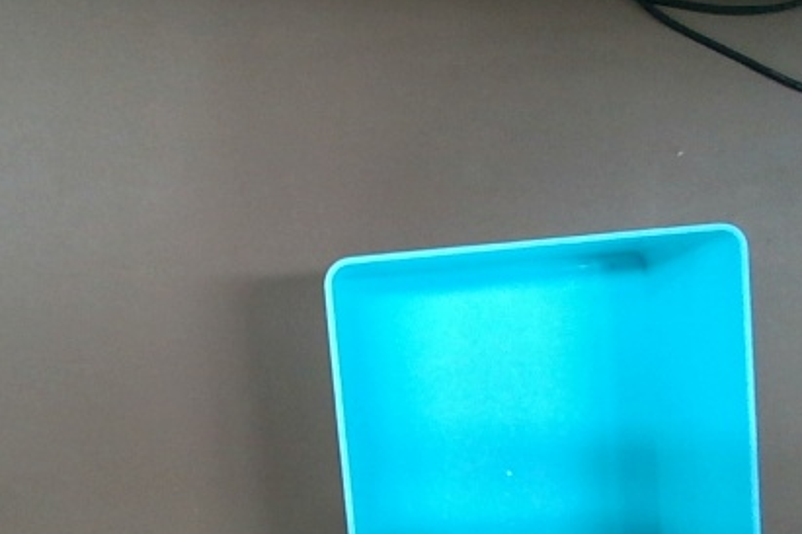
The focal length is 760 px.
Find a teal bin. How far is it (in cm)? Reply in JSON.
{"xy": [543, 394], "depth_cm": 52.3}
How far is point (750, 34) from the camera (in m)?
0.52
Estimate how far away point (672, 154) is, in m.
0.52
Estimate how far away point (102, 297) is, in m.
0.50
